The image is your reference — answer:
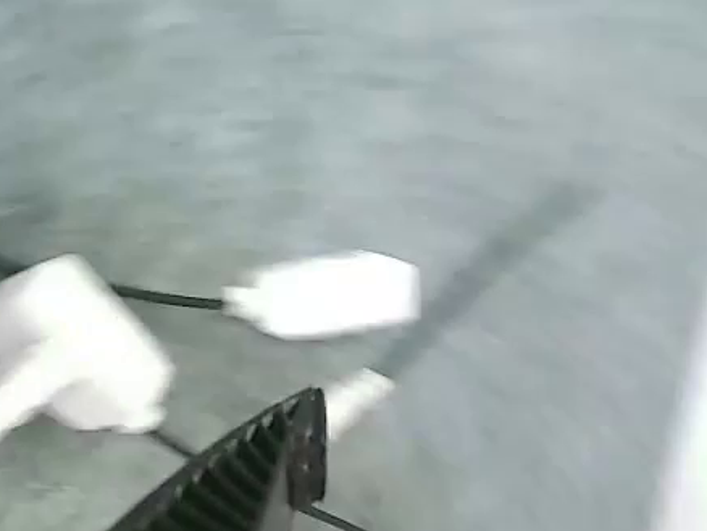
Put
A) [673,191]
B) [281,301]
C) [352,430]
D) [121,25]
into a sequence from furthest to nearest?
1. [673,191]
2. [352,430]
3. [281,301]
4. [121,25]

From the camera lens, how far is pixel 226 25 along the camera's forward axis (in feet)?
0.743

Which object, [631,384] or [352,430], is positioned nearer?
[352,430]

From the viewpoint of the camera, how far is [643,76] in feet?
1.042

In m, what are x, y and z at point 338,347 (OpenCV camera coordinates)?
(-0.006, 0.030, 0.268)

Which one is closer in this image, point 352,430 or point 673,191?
point 352,430

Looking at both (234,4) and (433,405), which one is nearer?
(234,4)

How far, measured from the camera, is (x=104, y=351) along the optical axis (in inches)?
8.01

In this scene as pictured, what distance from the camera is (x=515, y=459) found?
1.064 feet

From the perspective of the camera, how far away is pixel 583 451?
0.347m

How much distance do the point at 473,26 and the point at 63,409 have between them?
19.0cm

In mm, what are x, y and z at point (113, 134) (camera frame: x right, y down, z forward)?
(-69, -38, 217)

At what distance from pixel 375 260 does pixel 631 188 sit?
138 millimetres

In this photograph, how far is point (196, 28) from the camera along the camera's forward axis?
0.223m

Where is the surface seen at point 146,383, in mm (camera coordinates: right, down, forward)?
(-60, 34, 212)

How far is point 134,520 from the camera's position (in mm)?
92

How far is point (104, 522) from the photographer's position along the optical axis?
9.28 inches

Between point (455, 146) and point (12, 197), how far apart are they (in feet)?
0.498

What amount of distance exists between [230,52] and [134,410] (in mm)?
111

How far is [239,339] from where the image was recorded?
0.248m

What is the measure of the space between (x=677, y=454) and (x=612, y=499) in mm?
51

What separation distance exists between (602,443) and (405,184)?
178 millimetres

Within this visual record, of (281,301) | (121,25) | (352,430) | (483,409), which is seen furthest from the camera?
(483,409)
